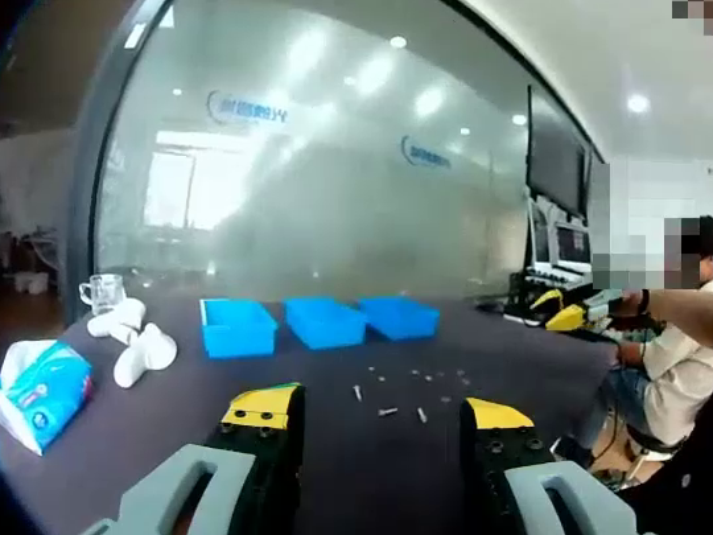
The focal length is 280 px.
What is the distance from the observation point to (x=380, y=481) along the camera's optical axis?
7.22 inches

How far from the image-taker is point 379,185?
0.88 metres

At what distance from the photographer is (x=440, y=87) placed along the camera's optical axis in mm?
940

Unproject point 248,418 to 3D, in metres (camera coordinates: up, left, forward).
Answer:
(-0.051, 0.038, 0.081)

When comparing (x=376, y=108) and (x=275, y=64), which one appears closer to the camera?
(x=275, y=64)

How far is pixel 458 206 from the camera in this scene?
106.9 centimetres

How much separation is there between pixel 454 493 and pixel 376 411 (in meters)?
0.14

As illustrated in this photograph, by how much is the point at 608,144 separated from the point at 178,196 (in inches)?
146.44

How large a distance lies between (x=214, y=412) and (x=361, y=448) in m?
0.16

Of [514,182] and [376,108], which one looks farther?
[514,182]

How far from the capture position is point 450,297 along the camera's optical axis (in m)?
1.04

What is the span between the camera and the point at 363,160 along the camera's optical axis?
0.84 m

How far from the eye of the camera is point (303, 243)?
792 millimetres

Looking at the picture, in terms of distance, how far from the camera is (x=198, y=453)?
58mm

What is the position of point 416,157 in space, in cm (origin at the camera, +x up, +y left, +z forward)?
(39.6, -21.0, 93.6)

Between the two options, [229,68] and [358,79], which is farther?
[358,79]

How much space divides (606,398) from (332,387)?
1266 mm

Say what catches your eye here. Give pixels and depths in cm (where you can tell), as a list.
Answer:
- little screws [388,411]: 29.5 cm
- dark tabletop [152,422]
